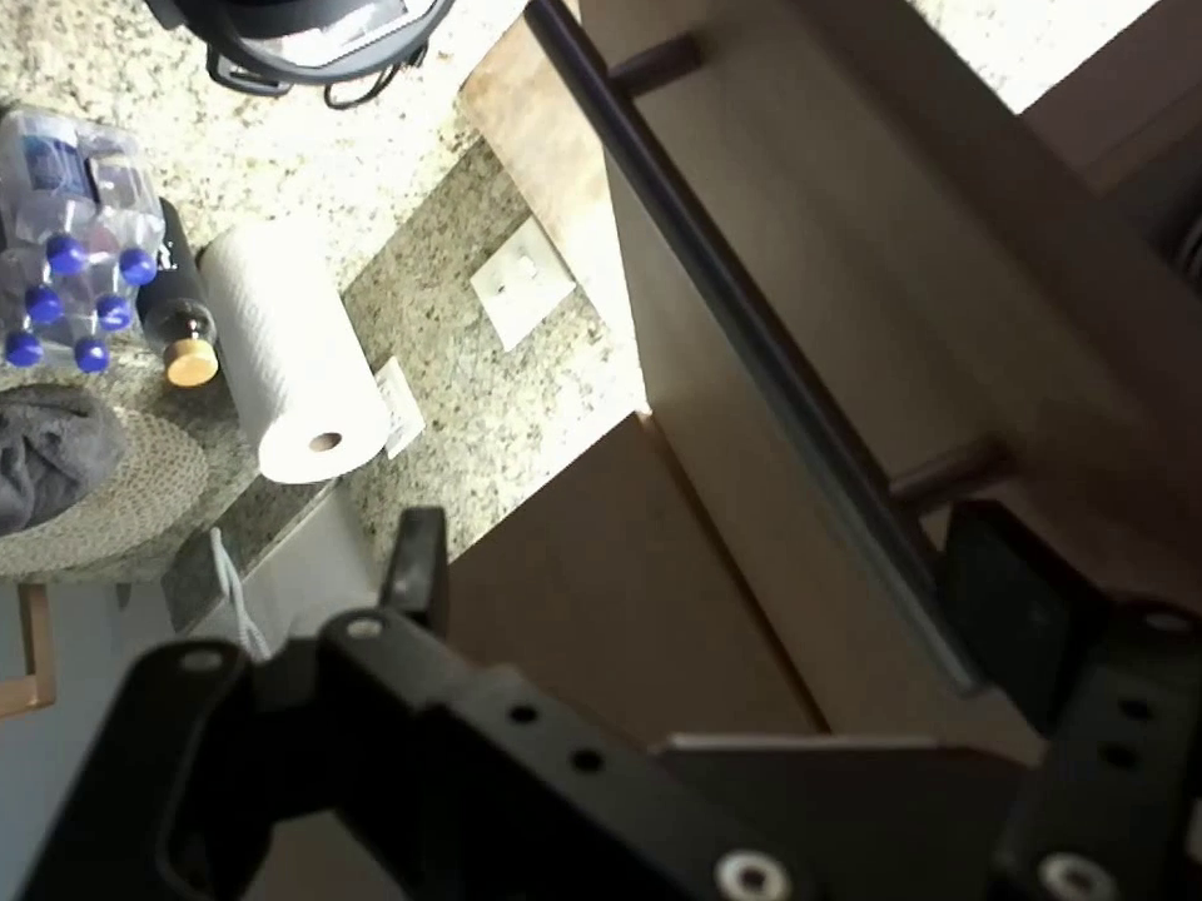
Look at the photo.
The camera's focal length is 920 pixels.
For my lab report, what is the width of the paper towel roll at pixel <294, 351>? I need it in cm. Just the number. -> 16.0
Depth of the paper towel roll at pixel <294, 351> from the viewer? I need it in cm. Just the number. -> 103.8
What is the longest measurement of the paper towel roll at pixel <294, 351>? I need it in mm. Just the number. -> 330
